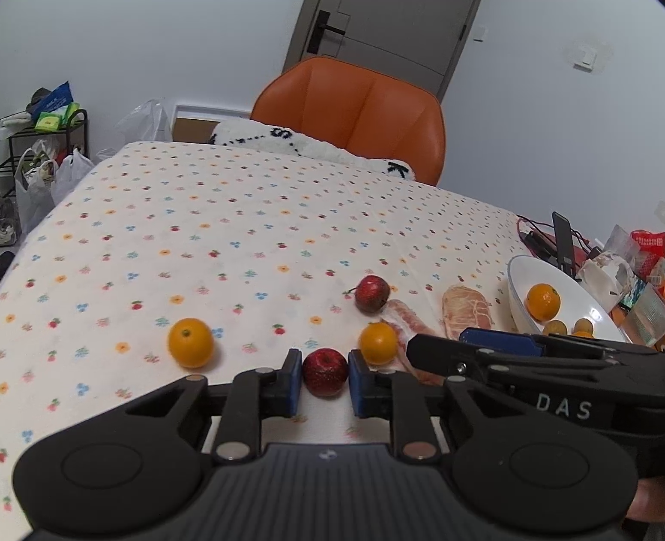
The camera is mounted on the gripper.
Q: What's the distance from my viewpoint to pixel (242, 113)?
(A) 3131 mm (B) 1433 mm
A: B
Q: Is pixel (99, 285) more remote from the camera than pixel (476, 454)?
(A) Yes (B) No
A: A
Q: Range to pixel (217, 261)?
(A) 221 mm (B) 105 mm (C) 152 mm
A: A
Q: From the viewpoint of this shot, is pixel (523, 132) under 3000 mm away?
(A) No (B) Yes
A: B
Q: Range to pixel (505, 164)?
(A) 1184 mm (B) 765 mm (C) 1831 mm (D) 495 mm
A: A
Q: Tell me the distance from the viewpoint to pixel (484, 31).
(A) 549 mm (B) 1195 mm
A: B
